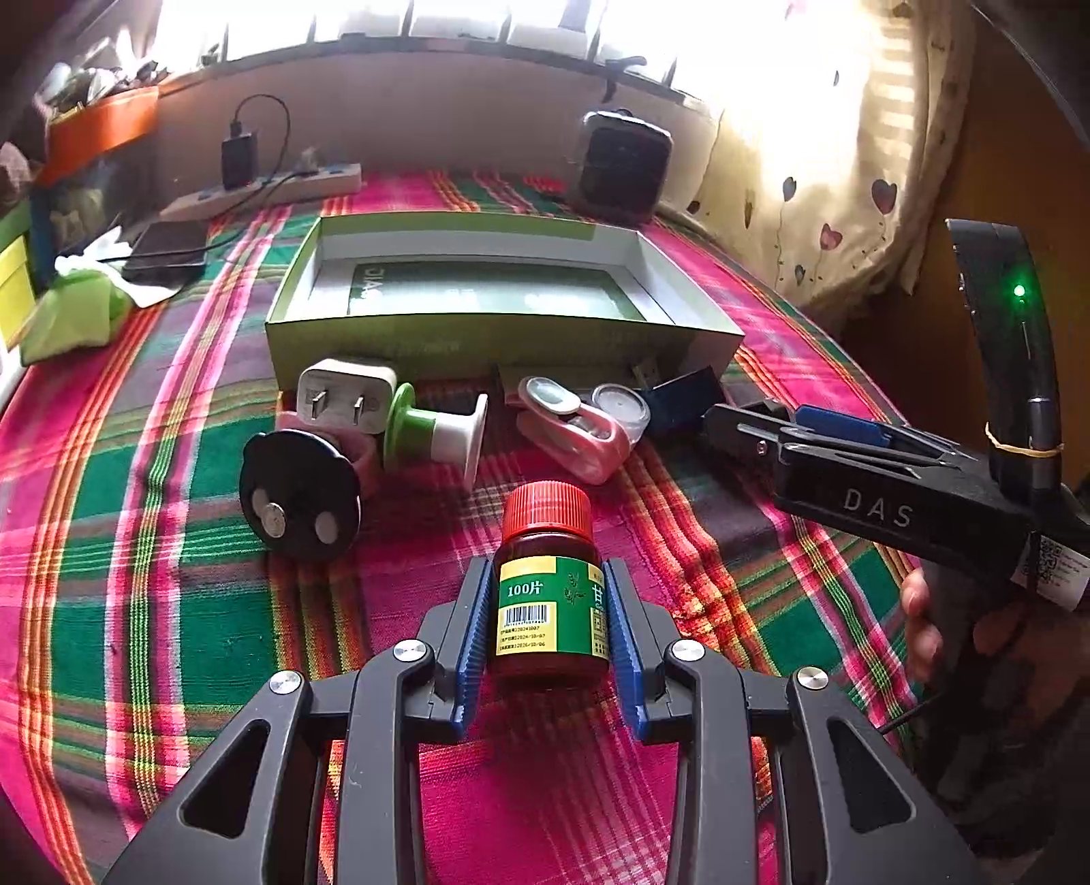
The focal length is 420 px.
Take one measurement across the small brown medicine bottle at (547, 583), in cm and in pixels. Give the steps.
Physical size: about 2.9 cm
Edge pixels: (493, 583), (603, 583)
Size in the image = 603 - 493 = 110 px
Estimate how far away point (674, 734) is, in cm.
6.4
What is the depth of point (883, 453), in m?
0.097
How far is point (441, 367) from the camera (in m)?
0.176
